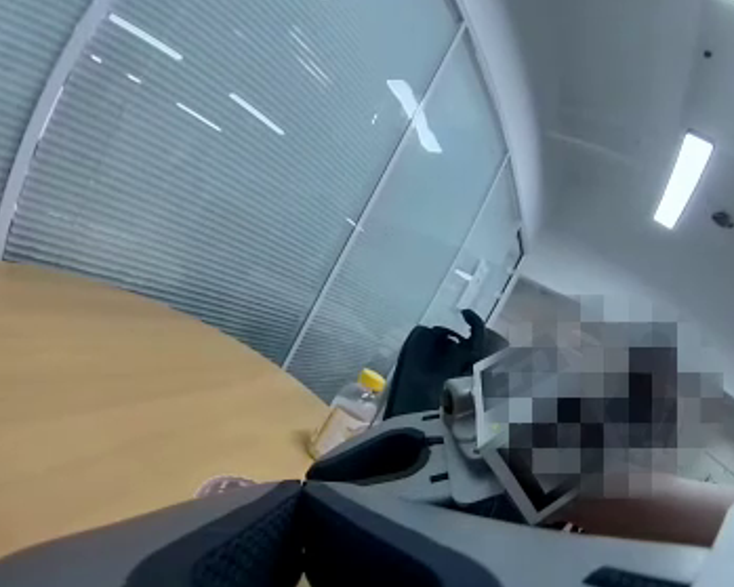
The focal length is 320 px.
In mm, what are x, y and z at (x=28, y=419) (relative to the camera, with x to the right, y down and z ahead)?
(-345, 125, 198)

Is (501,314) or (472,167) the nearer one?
(472,167)

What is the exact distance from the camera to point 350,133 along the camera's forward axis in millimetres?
1082

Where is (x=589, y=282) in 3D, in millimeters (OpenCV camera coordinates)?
(2528, -162, 3383)

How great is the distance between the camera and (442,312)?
95.90 inches

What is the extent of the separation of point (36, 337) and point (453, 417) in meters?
0.547

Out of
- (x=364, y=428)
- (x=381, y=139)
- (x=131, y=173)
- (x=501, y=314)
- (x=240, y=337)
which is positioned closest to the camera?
(x=364, y=428)

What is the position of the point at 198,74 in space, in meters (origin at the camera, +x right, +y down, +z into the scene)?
(-0.387, -0.558, 0.644)

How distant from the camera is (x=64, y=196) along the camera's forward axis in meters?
0.505

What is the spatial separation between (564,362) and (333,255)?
1.162m

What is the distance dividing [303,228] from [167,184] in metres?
0.496

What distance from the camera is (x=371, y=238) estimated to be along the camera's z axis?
4.619ft

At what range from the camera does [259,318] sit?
43.55 inches

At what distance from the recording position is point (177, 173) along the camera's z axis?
70.2 centimetres

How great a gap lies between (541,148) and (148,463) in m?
3.292

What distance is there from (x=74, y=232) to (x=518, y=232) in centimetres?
343.5

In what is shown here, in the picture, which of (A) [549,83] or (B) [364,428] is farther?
(A) [549,83]

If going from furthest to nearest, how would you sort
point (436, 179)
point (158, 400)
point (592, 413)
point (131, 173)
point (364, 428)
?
point (436, 179) → point (131, 173) → point (364, 428) → point (158, 400) → point (592, 413)

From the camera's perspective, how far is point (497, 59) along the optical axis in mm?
1596

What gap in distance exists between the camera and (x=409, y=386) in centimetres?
74.3

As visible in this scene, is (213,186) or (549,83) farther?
(549,83)

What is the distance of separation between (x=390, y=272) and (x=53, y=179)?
141.0cm

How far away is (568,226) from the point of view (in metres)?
3.562
